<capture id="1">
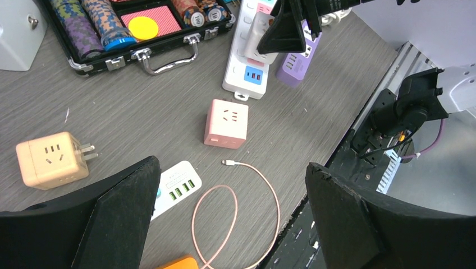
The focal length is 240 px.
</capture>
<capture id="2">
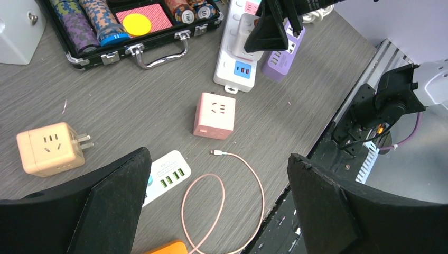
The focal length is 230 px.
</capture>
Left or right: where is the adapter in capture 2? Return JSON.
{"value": "left"}
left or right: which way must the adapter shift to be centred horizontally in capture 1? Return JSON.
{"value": "right"}
